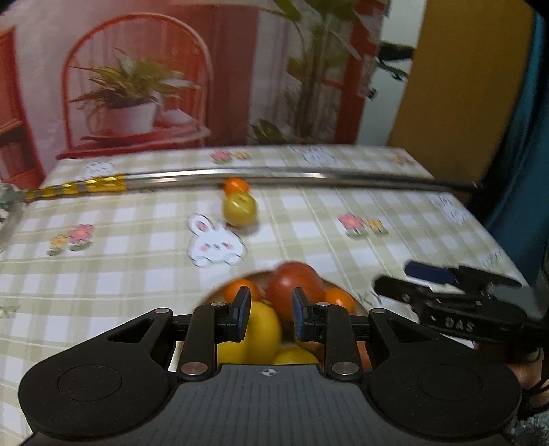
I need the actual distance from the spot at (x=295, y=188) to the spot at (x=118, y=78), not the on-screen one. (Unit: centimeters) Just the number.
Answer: 53.1
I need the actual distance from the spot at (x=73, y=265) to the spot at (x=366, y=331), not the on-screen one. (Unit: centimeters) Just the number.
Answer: 33.7
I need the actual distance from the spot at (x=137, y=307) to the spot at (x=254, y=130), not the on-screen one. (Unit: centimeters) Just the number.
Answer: 62.1
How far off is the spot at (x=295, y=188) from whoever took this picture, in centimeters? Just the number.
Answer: 43.0
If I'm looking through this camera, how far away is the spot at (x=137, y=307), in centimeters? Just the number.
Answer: 23.9
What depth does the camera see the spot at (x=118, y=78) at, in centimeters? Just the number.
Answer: 47.4
